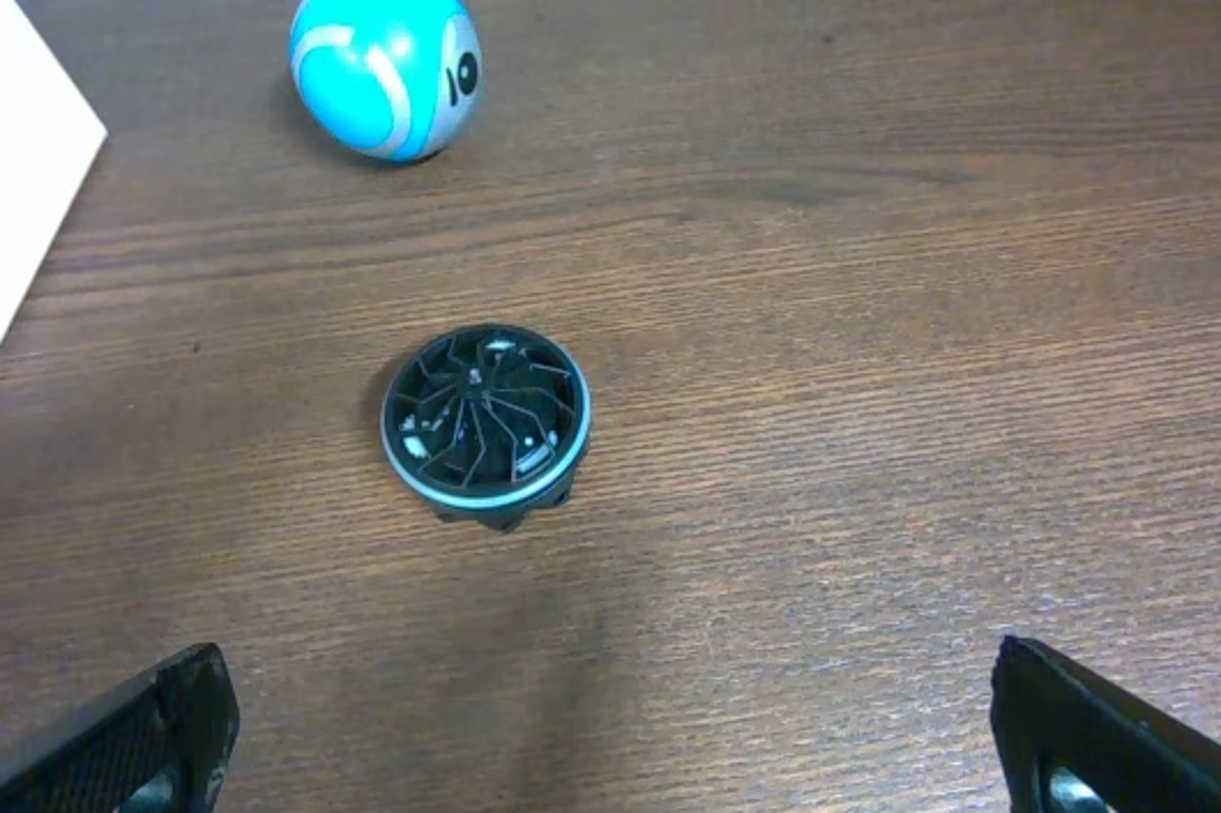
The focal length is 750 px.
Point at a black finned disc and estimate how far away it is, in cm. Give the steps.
Pixel: (484, 427)
Opposite edges: (384, 400), (585, 443)
Apparent size = √((585 − 384)² + (443 − 400)²) = 206 px
Actual size ≈ 5.3 cm
Depth = focal length × actual size / apparent size = 750 × 5.3 / 206 = 19.3 cm
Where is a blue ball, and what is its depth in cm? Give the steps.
Pixel: (385, 54)
Opposite edges: (296, 80), (482, 80)
Apparent size = 482 − 296 = 186 px
Actual size ≈ 5.8 cm
Depth = focal length × actual size / apparent size = 750 × 5.8 / 186 = 23.4 cm
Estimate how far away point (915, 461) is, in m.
0.20
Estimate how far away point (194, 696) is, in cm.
8.8
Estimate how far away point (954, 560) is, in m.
0.19
